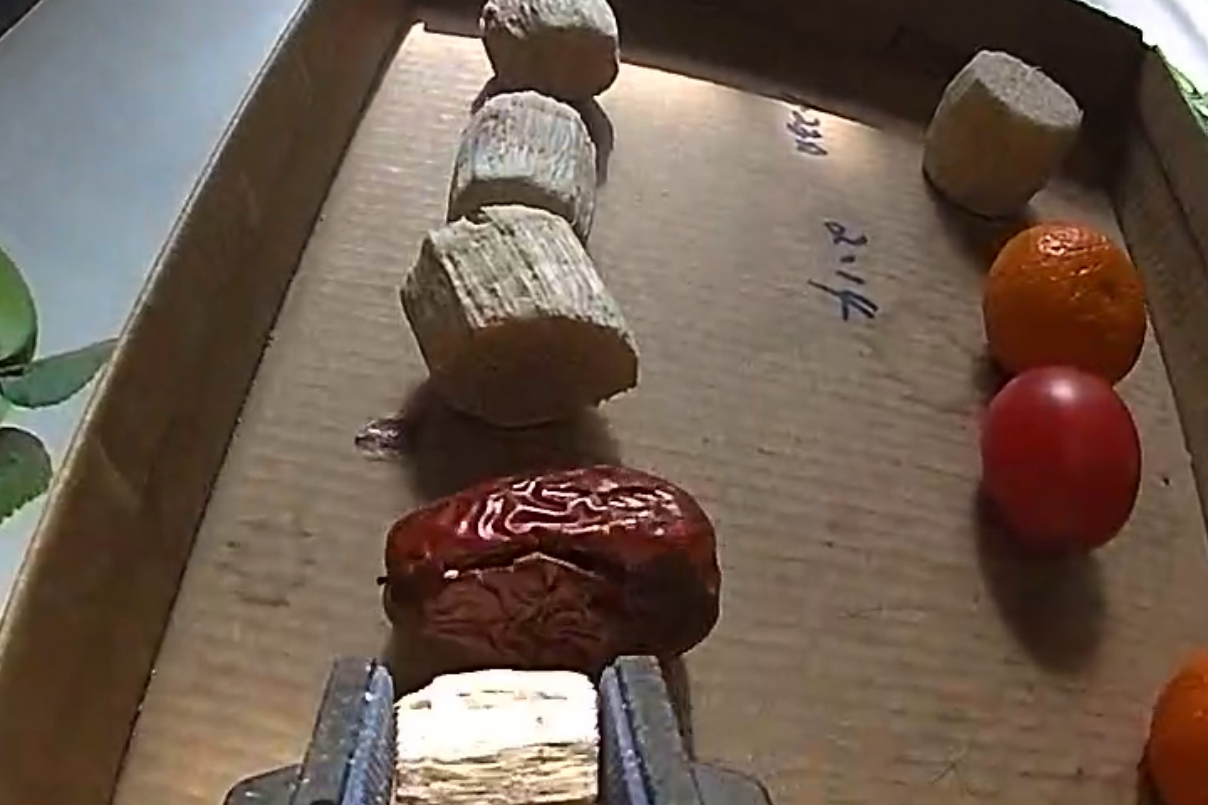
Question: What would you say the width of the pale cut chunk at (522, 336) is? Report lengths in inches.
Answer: 1.1 in

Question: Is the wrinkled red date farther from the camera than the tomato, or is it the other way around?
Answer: the tomato

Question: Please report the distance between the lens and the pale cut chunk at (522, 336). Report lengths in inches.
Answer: 5.8 in

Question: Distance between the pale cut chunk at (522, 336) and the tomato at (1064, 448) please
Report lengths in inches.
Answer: 3.6 in

